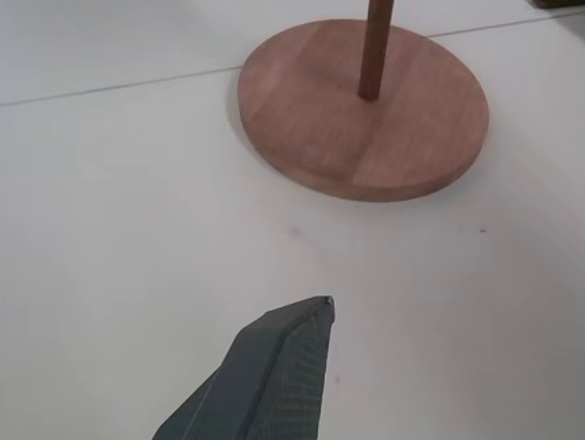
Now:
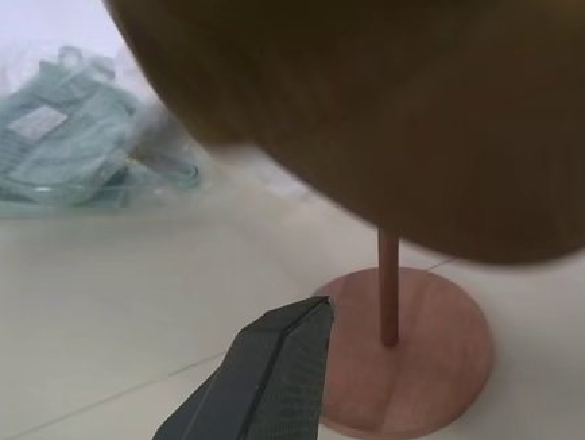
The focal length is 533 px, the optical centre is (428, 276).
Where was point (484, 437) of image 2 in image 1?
[468, 213]
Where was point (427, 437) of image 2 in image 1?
[402, 204]
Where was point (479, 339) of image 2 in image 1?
[474, 109]
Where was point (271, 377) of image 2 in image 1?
on the gripper
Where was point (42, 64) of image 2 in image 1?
out of view
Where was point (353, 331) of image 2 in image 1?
[326, 79]
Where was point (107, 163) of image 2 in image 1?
out of view
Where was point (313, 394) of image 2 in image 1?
on the gripper
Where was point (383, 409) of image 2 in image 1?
[355, 161]
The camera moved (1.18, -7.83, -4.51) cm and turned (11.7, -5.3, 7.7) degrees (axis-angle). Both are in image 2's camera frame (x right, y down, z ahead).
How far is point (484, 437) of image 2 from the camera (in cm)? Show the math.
Match in image 1: (468, 213)
Lens distortion: small
Without the rotation = (468, 213) rotated by (-11.7, 5.3, -7.7) degrees = (516, 314)
Shift in y = 314 - 437 = -123 px
Pixels from centre = 314 - 276 = 38 px
Depth = (focal length * move down - pixels from centre * move ahead) / shift = (533 * (-7.83) - 38 * (-4.51)) / (-123) = (-4173.39 - (-171.38)) / (-123) = -4002.01 / (-123) = 32.5 cm
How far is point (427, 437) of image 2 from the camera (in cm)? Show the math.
Match in image 1: (402, 204)
Lens distortion: small
Without the rotation = (402, 204) rotated by (-11.7, 5.3, -7.7) degrees = (449, 314)
Shift in y = 314 - 437 = -123 px
Pixels from centre = 314 - 276 = 38 px
Depth = (focal length * move down - pixels from centre * move ahead) / shift = (533 * (-7.83) - 38 * (-4.51)) / (-123) = (-4173.39 - (-171.38)) / (-123) = -4002.01 / (-123) = 32.5 cm
